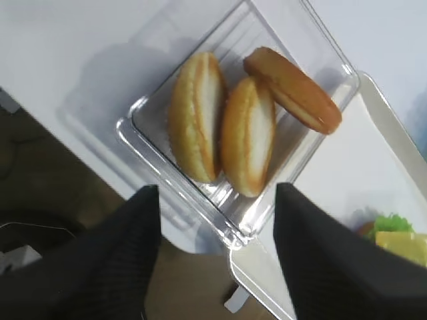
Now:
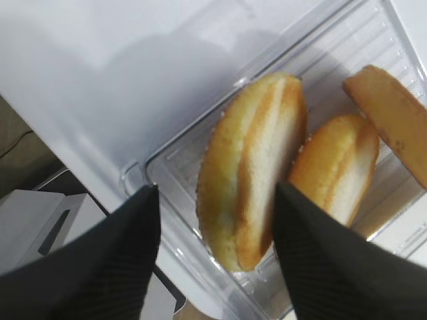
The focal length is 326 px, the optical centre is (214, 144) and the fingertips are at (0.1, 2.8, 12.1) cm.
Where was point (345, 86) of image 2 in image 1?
[245, 62]
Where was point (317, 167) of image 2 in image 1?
[237, 103]
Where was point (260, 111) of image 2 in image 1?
[198, 69]
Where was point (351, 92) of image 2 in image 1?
[249, 63]
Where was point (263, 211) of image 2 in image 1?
[211, 135]
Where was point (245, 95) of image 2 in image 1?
[188, 62]
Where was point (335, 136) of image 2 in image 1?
[243, 86]
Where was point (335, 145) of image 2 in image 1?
[244, 90]
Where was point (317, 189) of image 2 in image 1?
[240, 113]
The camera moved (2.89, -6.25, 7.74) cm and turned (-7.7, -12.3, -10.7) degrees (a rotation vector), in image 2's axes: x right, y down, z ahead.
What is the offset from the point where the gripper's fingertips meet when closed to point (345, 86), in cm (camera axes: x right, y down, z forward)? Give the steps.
Match in image 1: (245, 62)
Lens distortion: small
With the camera's turn undone = (245, 62) rotated by (7.7, 12.3, 10.7) degrees = (342, 23)
Disparity in y = 23 - 86 = -63 px
Pixels from centre = 23 - 144 = -121 px
Depth = (focal length × move down - pixels from centre × move ahead) / disparity = (326 × (-6.25) - (-121) × 7.74) / (-63) = (-2037.5 - (-936.54)) / (-63) = -1100.96 / (-63) = 17.5 cm
Right of the camera = (x - centre x) × depth / focal length = (345 - 214) × 17.5 / 326 = 7.0 cm
Down from the camera = (y - centre y) × depth / focal length = (86 - 144) × 17.5 / 326 = -3.1 cm
Offset = (right, down, depth) - fingertips = (7.0, -3.1, 17.5) - (0.1, 2.8, 12.1) = (6.9, -5.9, 5.4) cm
Would closing now pinch that exact spot? no
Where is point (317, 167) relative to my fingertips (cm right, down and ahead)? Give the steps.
Match in image 1: (237, 103)
Lens distortion: small
With the camera's turn undone = (237, 103) rotated by (7.7, 12.3, 10.7) degrees = (323, 67)
Disparity in y = 67 - 167 = -100 px
Pixels from centre = 67 - 144 = -77 px
Depth = (focal length × move down - pixels from centre × move ahead) / disparity = (326 × (-6.25) - (-77) × 7.74) / (-100) = (-2037.5 - (-595.98)) / (-100) = -1441.52 / (-100) = 14.4 cm
Right of the camera = (x - centre x) × depth / focal length = (317 - 214) × 14.4 / 326 = 4.5 cm
Down from the camera = (y - centre y) × depth / focal length = (167 - 144) × 14.4 / 326 = 1.0 cm
Offset = (right, down, depth) - fingertips = (4.5, 1.0, 14.4) - (0.1, 2.8, 12.1) = (4.4, -1.8, 2.3) cm
Would closing now pinch that exact spot? no
